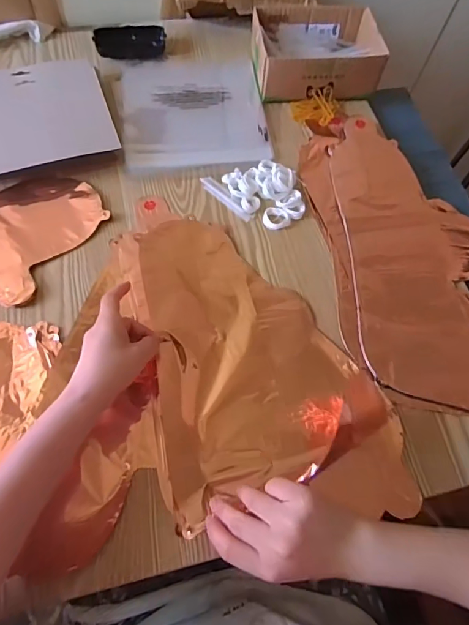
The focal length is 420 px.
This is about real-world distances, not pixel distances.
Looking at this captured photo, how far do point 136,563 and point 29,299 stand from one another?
0.301 m

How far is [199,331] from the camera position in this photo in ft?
1.566

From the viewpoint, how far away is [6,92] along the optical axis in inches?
22.74

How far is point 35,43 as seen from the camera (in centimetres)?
67.1

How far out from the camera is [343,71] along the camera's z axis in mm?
616

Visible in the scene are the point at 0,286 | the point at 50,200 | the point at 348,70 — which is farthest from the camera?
the point at 348,70

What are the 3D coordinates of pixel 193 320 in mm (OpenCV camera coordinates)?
(-46, 9, 480)

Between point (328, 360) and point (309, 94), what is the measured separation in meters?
0.420

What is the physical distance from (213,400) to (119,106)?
46.3 centimetres

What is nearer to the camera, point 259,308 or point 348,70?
point 259,308

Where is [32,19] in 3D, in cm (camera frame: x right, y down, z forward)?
(-32.8, -47.6, 67.4)

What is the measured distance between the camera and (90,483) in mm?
421

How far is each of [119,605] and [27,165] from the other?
0.570 meters

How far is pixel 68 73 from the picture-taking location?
0.596 m

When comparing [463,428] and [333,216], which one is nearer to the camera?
[463,428]

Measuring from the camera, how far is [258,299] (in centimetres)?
50.5

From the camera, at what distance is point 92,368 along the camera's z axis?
378mm

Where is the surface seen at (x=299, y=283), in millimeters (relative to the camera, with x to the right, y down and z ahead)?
(81, -37, 522)

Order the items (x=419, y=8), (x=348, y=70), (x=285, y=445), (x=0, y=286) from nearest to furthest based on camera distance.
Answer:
(x=285, y=445), (x=0, y=286), (x=348, y=70), (x=419, y=8)

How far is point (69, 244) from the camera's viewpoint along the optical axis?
1.708ft

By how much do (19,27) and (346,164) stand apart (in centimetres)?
55.6

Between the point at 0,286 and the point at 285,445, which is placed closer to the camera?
the point at 285,445

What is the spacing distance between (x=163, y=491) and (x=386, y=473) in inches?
8.92
